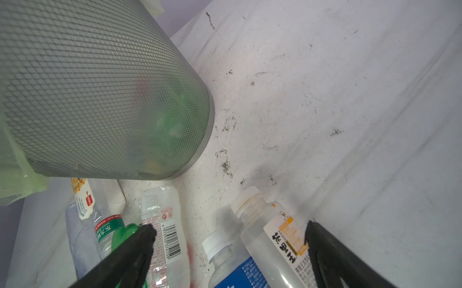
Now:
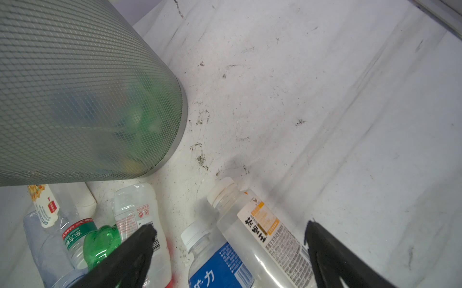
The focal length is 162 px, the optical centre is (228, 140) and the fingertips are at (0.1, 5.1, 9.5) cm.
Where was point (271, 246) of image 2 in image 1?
[302, 268]
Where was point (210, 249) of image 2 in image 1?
[232, 261]
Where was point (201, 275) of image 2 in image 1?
out of view
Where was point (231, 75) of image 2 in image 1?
[259, 82]
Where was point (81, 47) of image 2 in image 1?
[124, 58]
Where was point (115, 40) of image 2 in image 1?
[153, 51]
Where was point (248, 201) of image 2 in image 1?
[276, 214]
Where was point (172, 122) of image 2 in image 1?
[199, 127]
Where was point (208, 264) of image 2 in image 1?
[230, 278]
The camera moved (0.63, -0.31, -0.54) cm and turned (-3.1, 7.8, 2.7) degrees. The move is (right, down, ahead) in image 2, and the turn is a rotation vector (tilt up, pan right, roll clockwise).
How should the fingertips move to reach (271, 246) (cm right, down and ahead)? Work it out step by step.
Match in image 1: (302, 268)
Lens distortion: small
Corrected for the turn = (302, 268) rotated by (3.1, -7.8, -2.7) degrees = (280, 246)
Shift in x = 280 − 271 = 9 px, too small to triangulate
Estimated depth ≈ 15.6 cm
Right of the camera ≈ 4.2 cm
Down from the camera ≈ 9.5 cm
Offset = (right, down, depth) − fingertips = (4.2, 9.5, 15.6) − (0.1, 5.1, 9.5) = (4.1, 4.4, 6.1) cm
Between the fingers? no
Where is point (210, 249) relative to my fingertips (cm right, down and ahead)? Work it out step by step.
Match in image 1: (232, 261)
Lens distortion: small
Corrected for the turn = (232, 261) rotated by (3.1, -7.8, -2.7) degrees = (215, 248)
Shift in x = 215 − 210 = 5 px, too small to triangulate
Estimated depth ≈ 18.7 cm
Right of the camera ≈ -2.1 cm
Down from the camera ≈ 11.7 cm
Offset = (right, down, depth) − fingertips = (-2.1, 11.7, 18.7) − (0.1, 5.1, 9.5) = (-2.2, 6.6, 9.2) cm
Between the fingers? no
